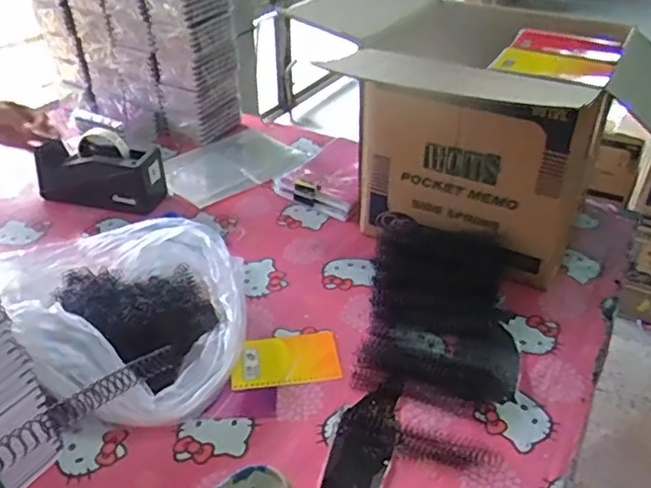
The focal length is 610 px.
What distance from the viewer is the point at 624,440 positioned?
165.5 centimetres

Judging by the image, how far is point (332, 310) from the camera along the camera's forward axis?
0.829m

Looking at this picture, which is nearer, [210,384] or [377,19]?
[210,384]

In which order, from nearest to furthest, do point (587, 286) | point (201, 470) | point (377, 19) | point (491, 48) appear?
point (201, 470) → point (587, 286) → point (491, 48) → point (377, 19)

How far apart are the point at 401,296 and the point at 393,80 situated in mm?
281

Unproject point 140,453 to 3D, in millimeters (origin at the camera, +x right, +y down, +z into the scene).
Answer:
(-196, 222, 645)

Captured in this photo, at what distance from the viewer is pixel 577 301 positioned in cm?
83.1

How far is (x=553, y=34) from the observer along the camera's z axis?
2.730 feet

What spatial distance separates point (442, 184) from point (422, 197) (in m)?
0.038

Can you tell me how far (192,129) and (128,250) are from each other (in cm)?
45.5

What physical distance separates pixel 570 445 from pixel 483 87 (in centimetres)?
41.5

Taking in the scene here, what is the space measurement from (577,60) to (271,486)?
60.7 cm

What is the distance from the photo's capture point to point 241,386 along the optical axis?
2.373 feet

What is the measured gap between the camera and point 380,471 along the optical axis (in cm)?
62.4

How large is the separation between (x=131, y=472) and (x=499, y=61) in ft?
2.118

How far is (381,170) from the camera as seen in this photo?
0.885 metres

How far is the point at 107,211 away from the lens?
1017 millimetres

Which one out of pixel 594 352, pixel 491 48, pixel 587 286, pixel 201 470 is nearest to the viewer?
pixel 201 470

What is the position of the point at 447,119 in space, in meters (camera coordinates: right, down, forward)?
(0.159, -0.163, 0.794)

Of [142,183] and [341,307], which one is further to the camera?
[142,183]

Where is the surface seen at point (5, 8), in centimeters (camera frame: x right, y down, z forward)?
(-94.4, -69.4, 183.9)

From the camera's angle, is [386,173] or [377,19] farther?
[377,19]

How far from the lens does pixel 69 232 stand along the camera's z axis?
3.339ft
